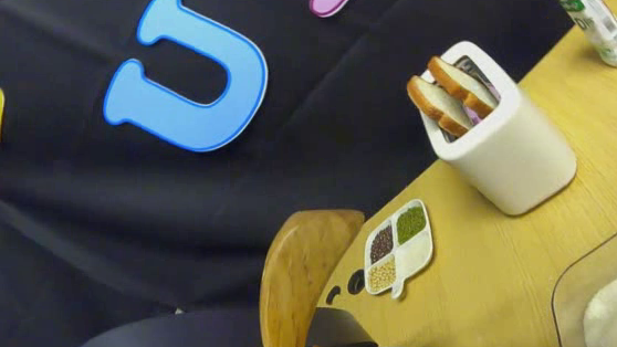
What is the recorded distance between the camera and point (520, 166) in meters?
0.341

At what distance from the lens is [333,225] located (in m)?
0.113

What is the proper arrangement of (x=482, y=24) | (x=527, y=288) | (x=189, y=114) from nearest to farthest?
(x=527, y=288), (x=482, y=24), (x=189, y=114)

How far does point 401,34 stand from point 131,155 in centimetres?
61.6

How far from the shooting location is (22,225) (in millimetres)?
738

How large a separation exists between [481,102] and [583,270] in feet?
0.798

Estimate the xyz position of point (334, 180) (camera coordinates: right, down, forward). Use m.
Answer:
(0.055, 0.017, 0.746)

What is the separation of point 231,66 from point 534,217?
1.865 feet

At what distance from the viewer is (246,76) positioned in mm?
636

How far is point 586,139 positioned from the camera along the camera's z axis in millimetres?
366

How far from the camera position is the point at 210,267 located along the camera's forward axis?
833 millimetres

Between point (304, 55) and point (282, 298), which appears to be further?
point (304, 55)

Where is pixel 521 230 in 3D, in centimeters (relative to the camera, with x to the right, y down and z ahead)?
(28.0, 7.9, 40.1)

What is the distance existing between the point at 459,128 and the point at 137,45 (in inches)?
23.17

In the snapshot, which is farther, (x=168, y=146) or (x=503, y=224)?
(x=168, y=146)

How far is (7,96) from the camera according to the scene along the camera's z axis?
2.018ft

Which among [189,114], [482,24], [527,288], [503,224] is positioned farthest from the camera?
[189,114]

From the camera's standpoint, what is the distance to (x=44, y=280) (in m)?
0.785

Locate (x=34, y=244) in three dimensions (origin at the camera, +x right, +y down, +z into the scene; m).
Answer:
(-0.756, 0.212, 0.755)

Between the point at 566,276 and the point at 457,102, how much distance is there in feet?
0.923

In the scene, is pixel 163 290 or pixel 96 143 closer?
pixel 96 143

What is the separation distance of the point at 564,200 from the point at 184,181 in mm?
706

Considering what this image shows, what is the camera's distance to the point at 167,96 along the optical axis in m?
0.649
